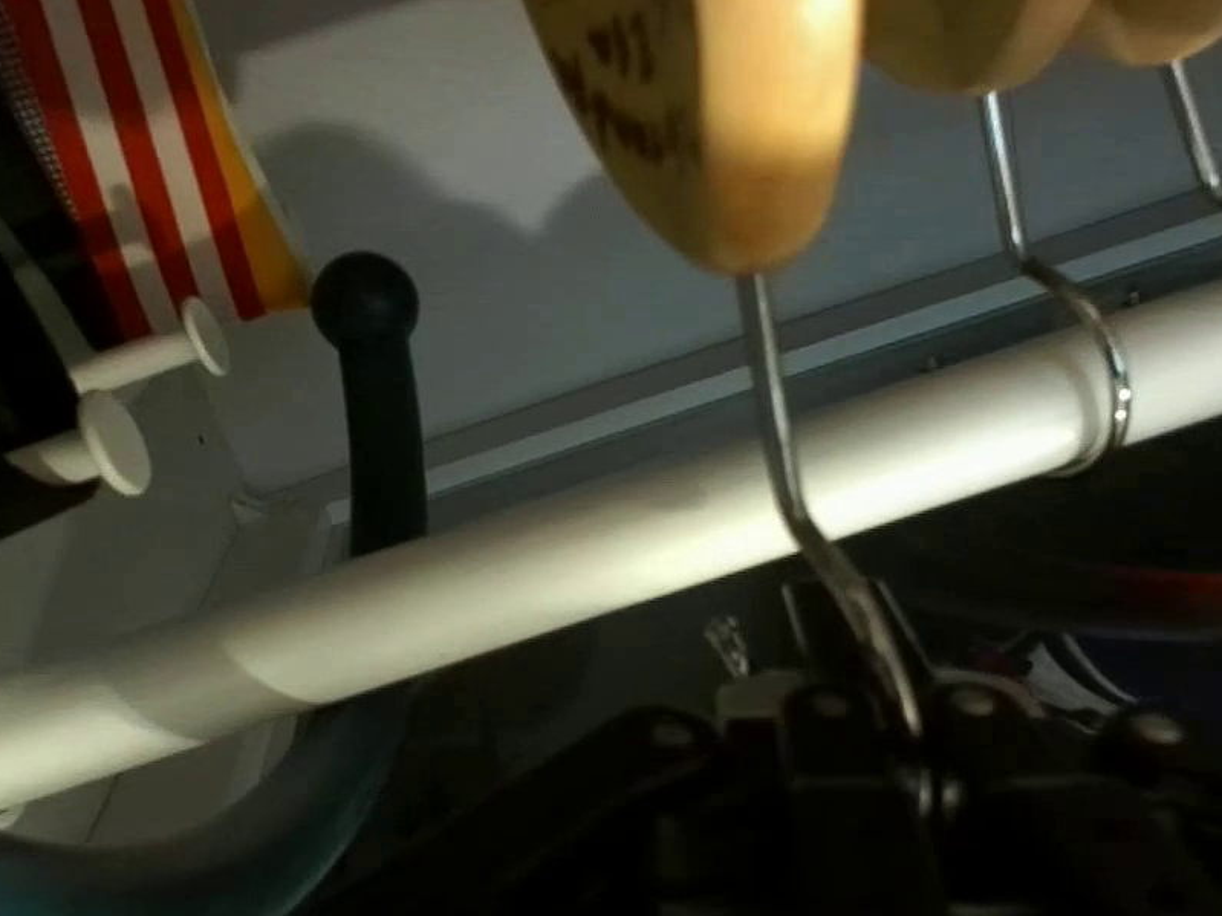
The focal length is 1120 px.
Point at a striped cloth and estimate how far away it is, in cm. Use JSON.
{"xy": [84, 25], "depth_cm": 26.2}
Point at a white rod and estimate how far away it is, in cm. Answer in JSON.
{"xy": [988, 422], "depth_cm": 20.3}
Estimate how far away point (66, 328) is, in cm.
29.2
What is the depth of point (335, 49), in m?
0.414
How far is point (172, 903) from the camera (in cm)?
13.5
